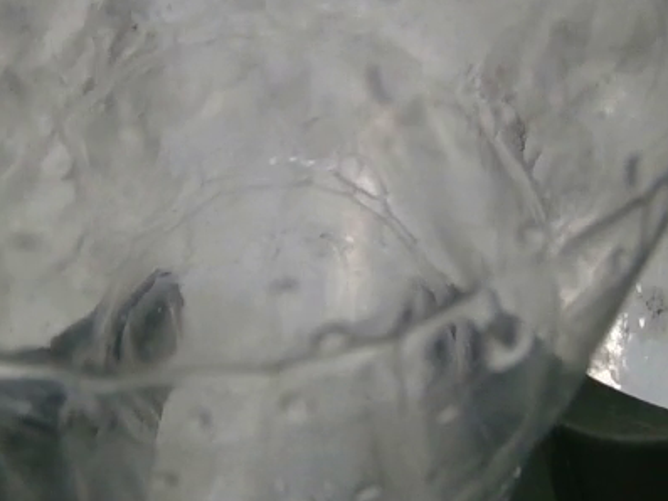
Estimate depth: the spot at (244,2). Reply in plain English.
Roughly 12.2 inches from the viewpoint.
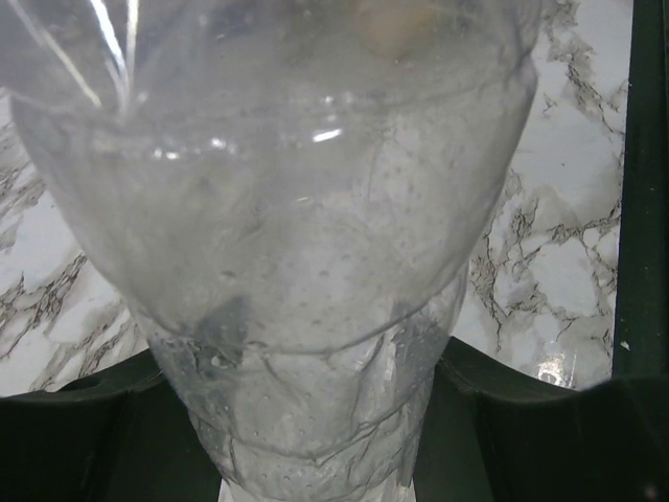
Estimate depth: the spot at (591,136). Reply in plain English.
Roughly 13.0 inches from the viewpoint.
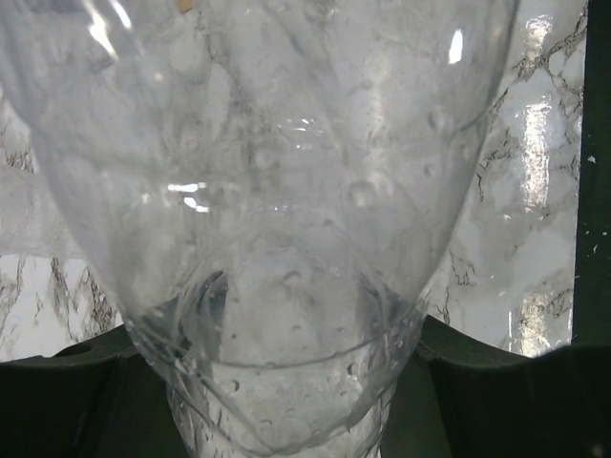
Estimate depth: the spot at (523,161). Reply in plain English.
Roughly 10.4 inches from the viewpoint.
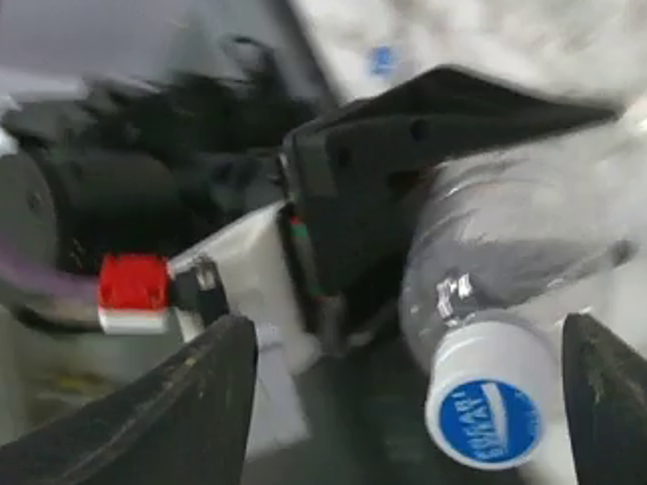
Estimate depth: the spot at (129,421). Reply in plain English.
Roughly 3.9 inches from the viewpoint.
